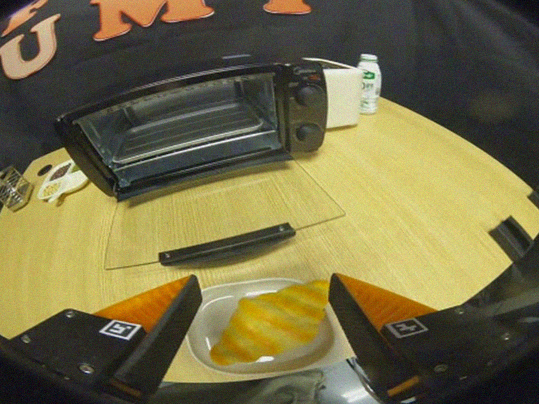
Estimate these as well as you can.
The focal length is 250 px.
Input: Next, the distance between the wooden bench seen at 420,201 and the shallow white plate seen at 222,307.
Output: 32.4 cm
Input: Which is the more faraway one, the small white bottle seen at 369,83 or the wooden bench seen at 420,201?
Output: The small white bottle
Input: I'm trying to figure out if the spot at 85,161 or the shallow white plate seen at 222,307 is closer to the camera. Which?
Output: The shallow white plate seen at 222,307
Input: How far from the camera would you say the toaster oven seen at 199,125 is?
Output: 41.5 cm
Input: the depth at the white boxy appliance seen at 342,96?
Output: 43.0 cm
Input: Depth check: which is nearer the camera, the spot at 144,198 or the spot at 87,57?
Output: The spot at 144,198
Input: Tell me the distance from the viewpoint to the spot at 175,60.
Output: 60.4 cm
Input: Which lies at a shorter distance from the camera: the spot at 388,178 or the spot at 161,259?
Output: The spot at 161,259
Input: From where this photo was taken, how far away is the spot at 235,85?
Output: 47.2 cm
